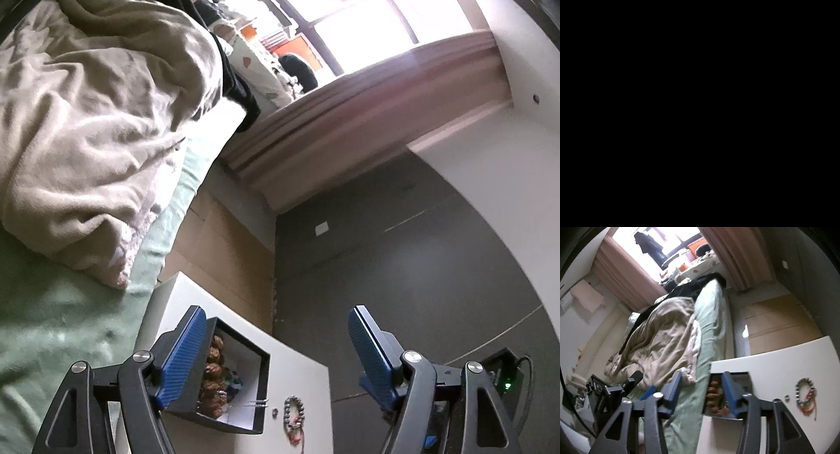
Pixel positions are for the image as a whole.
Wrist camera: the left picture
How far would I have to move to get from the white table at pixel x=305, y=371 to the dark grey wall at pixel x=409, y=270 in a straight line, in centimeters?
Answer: Looks like 70.9 centimeters.
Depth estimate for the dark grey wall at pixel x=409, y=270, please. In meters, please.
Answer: I'd estimate 0.906 meters.
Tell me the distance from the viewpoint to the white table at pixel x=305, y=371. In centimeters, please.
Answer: It's 42.4 centimeters away.
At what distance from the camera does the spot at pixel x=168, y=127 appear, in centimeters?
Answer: Its depth is about 36.1 centimeters.
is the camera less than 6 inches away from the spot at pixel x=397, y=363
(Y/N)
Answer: Y
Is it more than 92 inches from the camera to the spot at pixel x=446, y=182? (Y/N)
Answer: N
